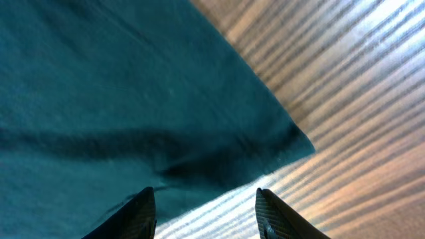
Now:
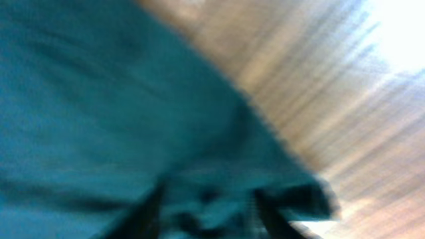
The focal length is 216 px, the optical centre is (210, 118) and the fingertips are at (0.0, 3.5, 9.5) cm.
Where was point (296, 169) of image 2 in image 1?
[282, 114]
